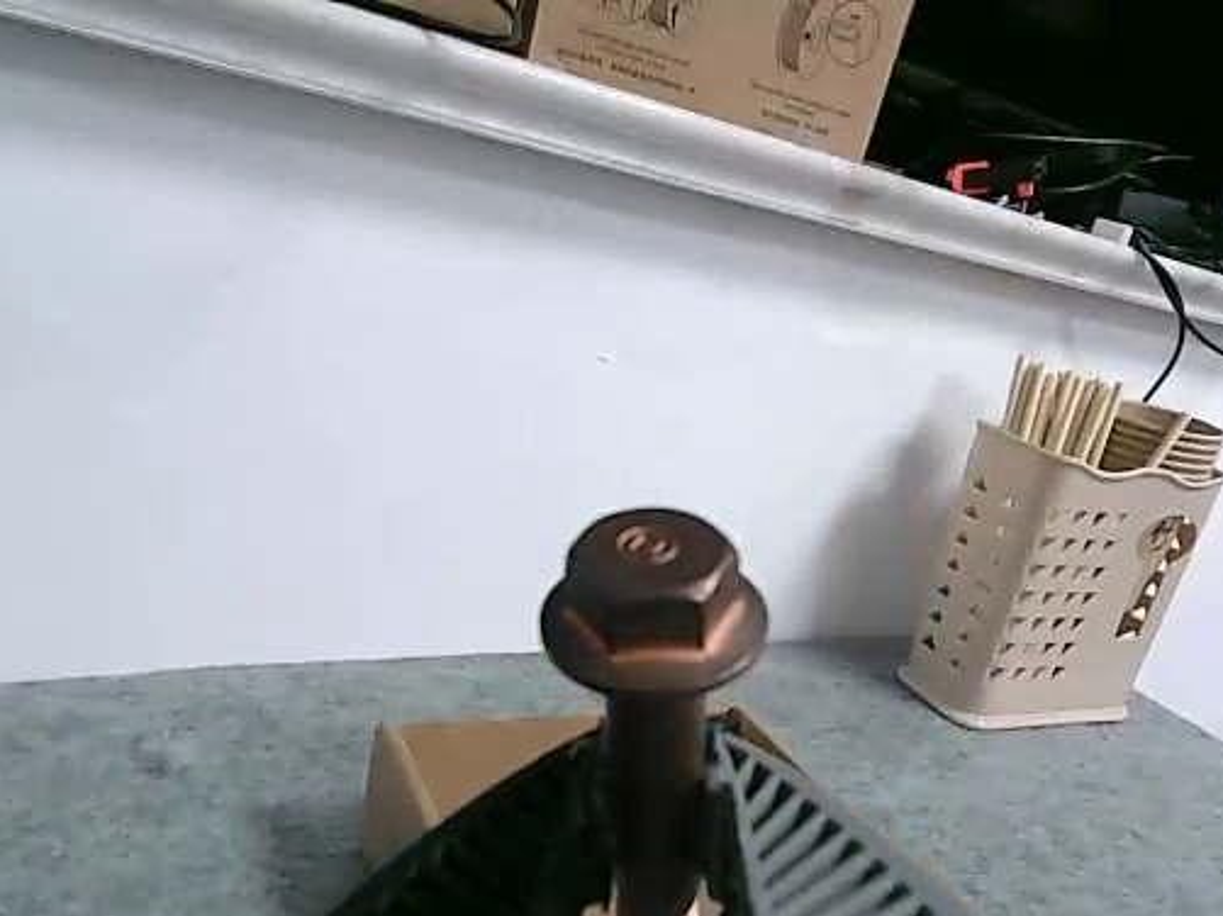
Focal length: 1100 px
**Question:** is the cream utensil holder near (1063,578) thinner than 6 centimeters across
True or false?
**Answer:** False

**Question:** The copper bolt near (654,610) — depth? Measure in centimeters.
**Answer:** About 9.6 centimeters

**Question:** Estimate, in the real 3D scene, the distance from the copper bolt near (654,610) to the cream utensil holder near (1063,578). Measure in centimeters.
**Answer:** About 56.8 centimeters

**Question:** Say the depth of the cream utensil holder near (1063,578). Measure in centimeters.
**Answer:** About 62.3 centimeters

